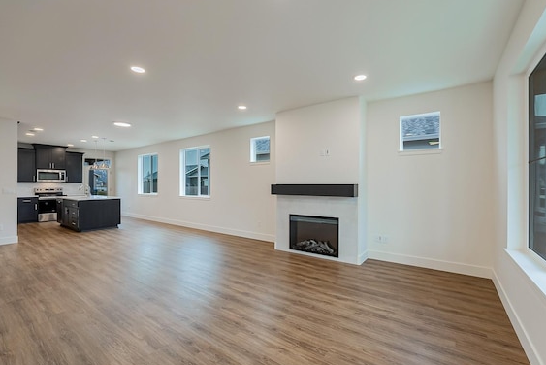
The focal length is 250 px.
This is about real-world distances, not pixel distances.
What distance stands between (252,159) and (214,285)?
3451 millimetres

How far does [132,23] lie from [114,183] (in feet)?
34.3

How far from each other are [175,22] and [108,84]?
6.86 ft

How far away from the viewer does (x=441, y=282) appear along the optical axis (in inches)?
126

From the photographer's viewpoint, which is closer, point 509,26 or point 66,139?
point 509,26

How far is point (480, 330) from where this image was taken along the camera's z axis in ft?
6.95

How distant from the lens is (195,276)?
3597 mm

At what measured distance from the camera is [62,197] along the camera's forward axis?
859 cm

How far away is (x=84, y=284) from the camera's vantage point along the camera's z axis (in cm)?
331

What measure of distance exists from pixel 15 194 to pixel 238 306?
6.21m

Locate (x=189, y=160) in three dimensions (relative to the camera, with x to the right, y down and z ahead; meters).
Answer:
(-2.58, -0.67, 8.08)

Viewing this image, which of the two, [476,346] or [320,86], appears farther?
[320,86]

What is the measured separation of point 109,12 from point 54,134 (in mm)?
7074

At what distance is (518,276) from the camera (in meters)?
2.05

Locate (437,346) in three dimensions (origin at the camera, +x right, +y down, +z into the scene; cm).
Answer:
(133, 131, 194)

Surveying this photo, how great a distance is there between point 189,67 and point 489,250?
4635mm

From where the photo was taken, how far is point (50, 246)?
5.51m

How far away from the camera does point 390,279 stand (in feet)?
11.0

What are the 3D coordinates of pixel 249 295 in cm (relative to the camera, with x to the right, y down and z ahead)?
(-26, 132, 293)

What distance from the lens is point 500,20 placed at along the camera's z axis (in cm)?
217

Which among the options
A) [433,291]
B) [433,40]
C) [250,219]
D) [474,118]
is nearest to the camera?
[433,40]

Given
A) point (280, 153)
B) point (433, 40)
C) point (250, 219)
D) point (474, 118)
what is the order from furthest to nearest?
point (250, 219) > point (280, 153) > point (474, 118) > point (433, 40)

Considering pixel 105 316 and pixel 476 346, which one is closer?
pixel 476 346
